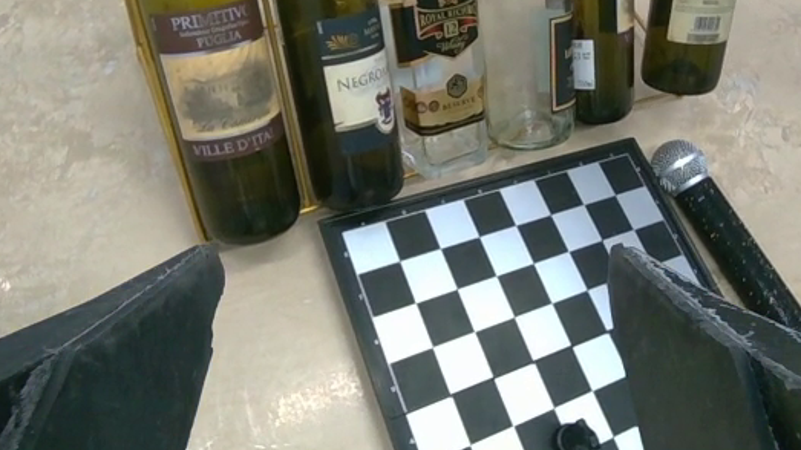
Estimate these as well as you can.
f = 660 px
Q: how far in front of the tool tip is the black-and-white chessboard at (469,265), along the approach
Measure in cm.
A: around 20 centimetres
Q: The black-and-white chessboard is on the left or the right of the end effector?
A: right
